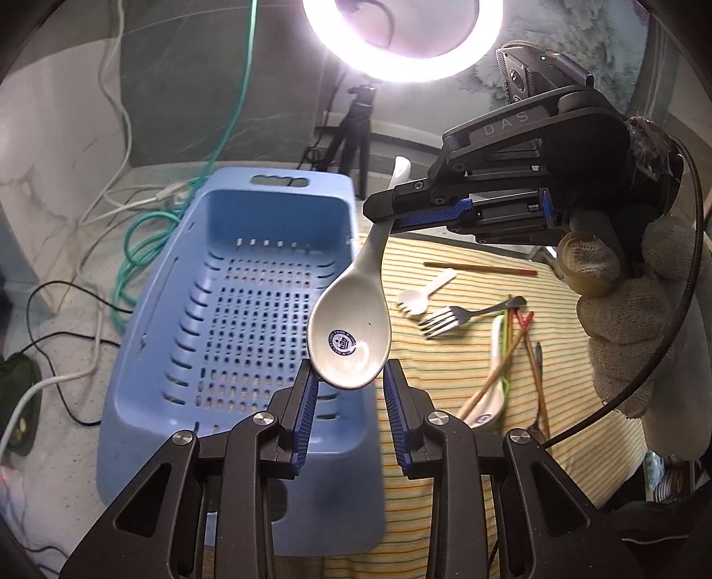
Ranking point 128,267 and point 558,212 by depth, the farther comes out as point 128,267.
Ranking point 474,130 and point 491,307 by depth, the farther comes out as point 491,307.
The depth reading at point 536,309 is 32 centimeters.
